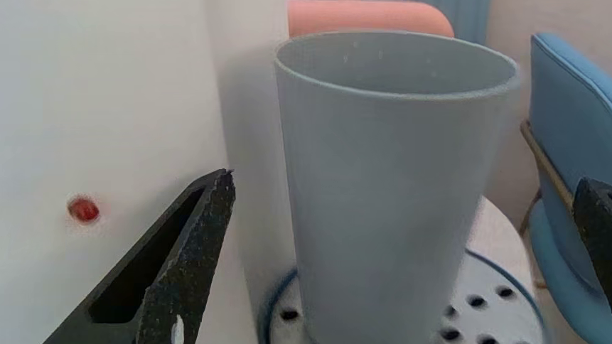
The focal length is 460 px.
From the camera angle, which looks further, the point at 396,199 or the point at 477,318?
the point at 477,318

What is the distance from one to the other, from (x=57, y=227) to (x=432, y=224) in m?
0.109

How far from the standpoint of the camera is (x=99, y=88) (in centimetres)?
12.6

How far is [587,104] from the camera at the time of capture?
23.17 inches

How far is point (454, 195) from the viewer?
0.145 meters

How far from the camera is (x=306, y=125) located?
0.144 meters

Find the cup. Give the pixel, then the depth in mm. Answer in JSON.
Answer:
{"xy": [389, 212], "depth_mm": 146}

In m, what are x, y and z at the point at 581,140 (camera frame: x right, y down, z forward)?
(0.397, -0.047, 0.629)

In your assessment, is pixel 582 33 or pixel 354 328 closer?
pixel 354 328

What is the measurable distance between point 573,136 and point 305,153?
64.3cm

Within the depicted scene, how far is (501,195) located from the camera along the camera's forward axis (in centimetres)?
115.0

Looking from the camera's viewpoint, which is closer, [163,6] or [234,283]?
[163,6]

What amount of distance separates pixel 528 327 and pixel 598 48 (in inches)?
38.94

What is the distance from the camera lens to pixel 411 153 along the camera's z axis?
0.133 metres

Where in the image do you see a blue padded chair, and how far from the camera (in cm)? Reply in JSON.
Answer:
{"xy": [588, 148], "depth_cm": 60.5}

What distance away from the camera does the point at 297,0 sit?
1.041m

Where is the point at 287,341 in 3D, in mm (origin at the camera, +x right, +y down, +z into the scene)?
(-8, 73, 196)

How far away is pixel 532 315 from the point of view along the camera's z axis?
197 mm

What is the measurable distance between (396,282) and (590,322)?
737 millimetres
